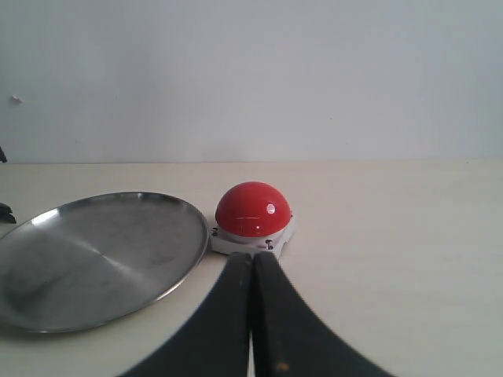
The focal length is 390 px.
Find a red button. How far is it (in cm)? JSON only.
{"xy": [252, 210], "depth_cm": 45.0}
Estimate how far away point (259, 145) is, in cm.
71.4
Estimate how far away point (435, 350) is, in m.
0.340
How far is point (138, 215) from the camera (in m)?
0.563
